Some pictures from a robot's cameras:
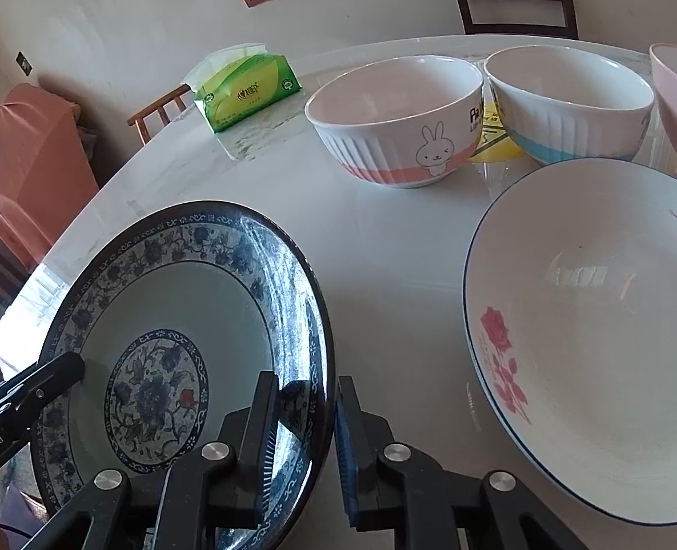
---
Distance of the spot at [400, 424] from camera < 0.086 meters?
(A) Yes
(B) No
(B) No

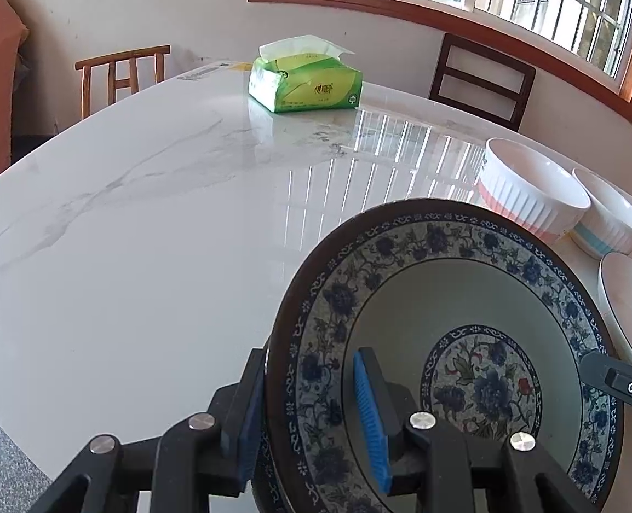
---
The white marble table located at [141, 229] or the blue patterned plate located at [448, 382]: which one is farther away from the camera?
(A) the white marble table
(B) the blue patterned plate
(A) the white marble table

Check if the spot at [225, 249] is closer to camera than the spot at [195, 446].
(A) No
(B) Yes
(A) No

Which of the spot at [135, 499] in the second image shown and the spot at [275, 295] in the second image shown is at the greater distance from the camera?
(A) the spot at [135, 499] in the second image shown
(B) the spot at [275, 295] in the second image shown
(B) the spot at [275, 295] in the second image shown

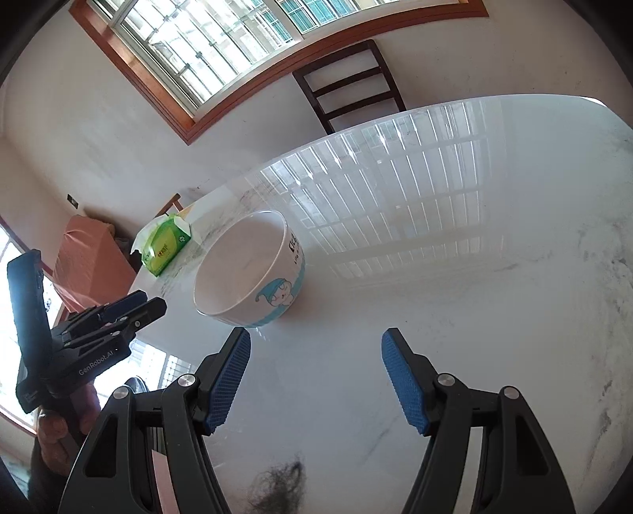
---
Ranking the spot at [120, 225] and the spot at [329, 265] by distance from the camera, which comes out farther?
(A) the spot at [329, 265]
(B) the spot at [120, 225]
(B) the spot at [120, 225]

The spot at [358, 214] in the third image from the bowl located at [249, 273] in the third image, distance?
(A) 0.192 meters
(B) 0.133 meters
(B) 0.133 meters

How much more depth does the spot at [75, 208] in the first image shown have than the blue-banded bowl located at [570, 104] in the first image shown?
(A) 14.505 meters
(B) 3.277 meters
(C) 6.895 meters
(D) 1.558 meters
(D) 1.558 meters

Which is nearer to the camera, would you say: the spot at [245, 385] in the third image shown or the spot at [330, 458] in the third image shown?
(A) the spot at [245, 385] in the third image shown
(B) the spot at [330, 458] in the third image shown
(B) the spot at [330, 458] in the third image shown

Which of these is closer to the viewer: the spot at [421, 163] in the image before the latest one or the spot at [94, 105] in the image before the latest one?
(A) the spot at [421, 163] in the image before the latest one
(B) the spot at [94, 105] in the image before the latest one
(A) the spot at [421, 163] in the image before the latest one

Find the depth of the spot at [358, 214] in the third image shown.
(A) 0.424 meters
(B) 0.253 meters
(B) 0.253 meters

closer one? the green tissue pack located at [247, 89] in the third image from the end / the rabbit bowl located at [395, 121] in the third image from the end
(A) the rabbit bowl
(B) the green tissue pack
(A) the rabbit bowl

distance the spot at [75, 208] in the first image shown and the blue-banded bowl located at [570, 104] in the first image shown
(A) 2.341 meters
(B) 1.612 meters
(A) 2.341 meters

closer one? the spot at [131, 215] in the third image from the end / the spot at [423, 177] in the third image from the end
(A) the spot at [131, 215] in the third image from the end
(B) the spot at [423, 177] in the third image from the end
(B) the spot at [423, 177] in the third image from the end

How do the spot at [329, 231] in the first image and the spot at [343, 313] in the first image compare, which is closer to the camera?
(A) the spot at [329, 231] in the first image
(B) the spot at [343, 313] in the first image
(B) the spot at [343, 313] in the first image

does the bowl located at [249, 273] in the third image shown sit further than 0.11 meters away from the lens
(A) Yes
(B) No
(A) Yes

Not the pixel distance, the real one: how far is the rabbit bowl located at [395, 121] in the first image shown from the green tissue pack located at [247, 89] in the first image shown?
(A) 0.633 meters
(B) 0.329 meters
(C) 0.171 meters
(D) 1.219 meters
(B) 0.329 meters

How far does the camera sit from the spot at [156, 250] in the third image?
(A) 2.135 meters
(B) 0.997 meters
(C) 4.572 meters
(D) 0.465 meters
(D) 0.465 meters

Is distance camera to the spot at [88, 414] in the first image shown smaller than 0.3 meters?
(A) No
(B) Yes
(B) Yes

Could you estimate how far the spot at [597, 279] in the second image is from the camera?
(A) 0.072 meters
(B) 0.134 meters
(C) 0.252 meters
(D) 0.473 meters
(C) 0.252 meters

